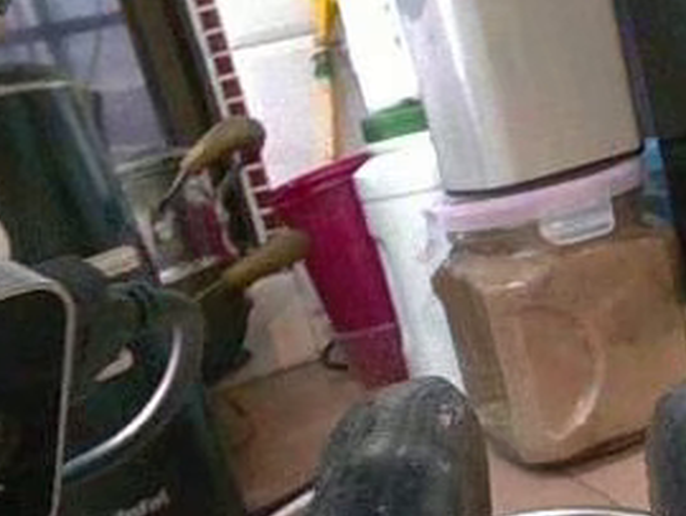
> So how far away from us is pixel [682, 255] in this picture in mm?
509 millimeters
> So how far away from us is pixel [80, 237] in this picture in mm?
505 millimeters
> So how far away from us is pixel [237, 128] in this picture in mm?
673 millimeters
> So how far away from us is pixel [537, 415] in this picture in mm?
499 millimeters
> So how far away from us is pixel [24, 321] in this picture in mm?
129 millimeters
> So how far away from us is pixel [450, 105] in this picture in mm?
532 millimeters
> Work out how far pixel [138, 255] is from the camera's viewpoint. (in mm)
528 millimeters
